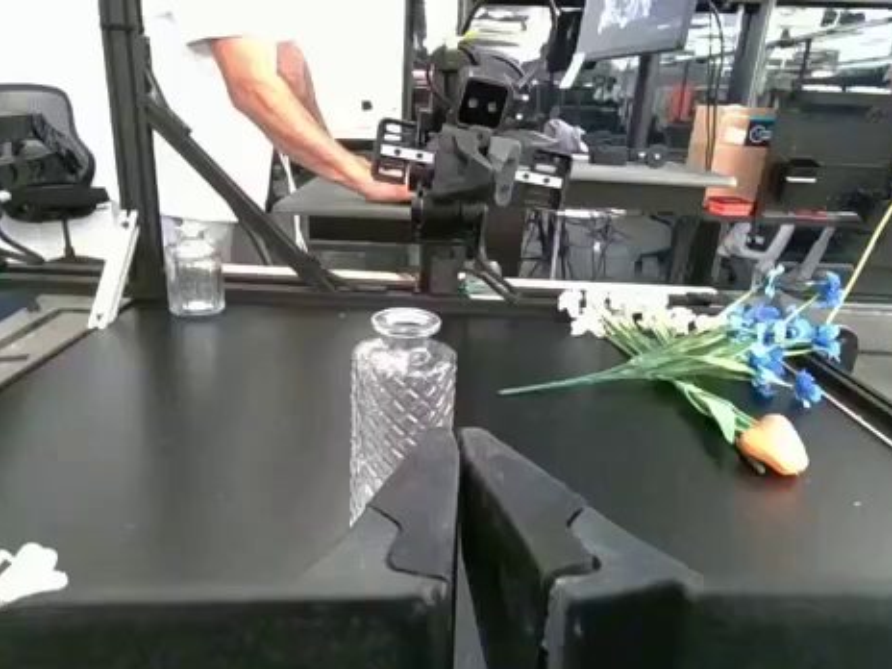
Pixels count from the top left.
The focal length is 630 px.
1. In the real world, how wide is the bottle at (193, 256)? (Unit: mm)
Close to 60mm.
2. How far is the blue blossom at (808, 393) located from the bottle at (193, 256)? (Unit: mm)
My estimate is 620mm.
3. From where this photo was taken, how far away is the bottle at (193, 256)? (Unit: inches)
I'd estimate 27.1in.
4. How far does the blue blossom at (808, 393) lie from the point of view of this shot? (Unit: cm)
I'd estimate 53.8cm.
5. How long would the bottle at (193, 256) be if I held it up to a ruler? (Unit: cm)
9.4cm.
